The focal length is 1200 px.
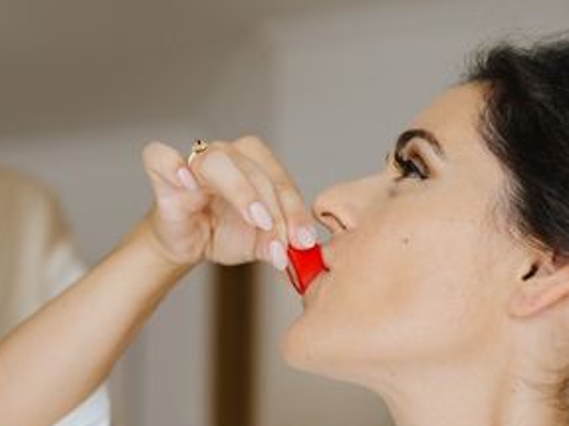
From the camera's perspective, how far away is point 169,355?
414cm

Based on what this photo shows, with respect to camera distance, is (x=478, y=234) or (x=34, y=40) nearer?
(x=478, y=234)

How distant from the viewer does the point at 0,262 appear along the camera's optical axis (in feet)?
5.22

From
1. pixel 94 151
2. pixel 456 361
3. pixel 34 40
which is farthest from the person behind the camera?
pixel 94 151

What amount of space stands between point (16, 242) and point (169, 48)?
210cm

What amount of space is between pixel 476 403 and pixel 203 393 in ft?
10.2

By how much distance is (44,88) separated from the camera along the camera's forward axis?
3.97 metres

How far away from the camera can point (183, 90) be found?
3973mm

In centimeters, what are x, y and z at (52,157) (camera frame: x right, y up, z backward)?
(-87, 21, -448)

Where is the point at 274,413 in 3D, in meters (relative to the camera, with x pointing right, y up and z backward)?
(-0.03, -0.57, -3.37)

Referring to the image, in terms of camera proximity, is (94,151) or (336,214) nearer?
(336,214)

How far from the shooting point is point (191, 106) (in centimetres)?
410

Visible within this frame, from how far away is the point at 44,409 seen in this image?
3.43 feet

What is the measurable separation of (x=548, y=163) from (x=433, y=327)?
0.51 feet

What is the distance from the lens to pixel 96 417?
108 centimetres

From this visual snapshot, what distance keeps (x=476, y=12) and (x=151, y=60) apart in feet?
3.37

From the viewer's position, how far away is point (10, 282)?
1.59m

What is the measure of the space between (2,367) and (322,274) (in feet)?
1.03

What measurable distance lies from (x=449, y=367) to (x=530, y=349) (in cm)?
7

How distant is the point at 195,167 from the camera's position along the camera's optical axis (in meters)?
1.00

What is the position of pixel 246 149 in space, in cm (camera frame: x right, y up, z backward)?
(-3, 5, -101)

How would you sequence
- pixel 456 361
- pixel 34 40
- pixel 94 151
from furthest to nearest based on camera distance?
1. pixel 94 151
2. pixel 34 40
3. pixel 456 361
